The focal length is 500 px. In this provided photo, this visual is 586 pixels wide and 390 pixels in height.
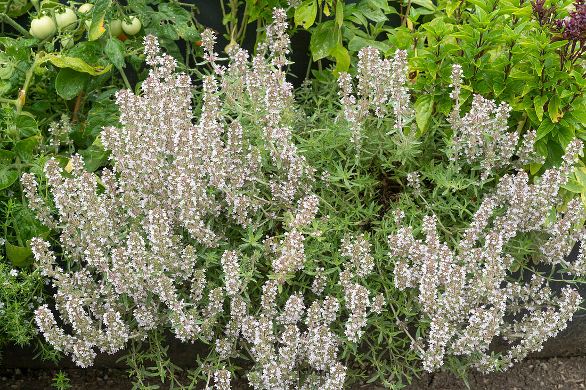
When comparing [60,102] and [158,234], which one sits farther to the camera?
[60,102]

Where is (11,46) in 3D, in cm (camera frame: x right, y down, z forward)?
(-146, -77, 258)

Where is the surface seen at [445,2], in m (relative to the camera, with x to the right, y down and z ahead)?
(0.89, -1.13, 2.91)

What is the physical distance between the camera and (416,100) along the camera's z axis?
2.36m

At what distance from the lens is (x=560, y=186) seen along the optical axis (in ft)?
7.60

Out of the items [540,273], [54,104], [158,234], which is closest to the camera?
[158,234]

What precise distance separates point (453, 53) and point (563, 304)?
124 centimetres

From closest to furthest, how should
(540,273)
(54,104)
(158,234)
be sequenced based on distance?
(158,234) < (540,273) < (54,104)

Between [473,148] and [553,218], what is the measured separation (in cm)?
45

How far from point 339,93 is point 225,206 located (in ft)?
2.36

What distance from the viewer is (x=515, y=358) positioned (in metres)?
2.22

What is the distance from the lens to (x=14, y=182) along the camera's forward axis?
239 cm

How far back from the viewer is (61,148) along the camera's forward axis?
2.91 m

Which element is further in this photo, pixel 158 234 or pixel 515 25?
pixel 515 25

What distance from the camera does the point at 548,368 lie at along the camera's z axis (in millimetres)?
2494

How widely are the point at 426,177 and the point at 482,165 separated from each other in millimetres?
254

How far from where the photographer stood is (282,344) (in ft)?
7.14

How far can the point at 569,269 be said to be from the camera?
2104 millimetres

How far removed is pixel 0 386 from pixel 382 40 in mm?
3101

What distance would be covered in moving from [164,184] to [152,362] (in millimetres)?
920

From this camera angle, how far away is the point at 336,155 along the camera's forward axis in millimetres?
2375

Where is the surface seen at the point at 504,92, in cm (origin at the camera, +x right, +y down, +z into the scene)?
(100, -48, 234)

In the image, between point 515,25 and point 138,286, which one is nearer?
point 138,286
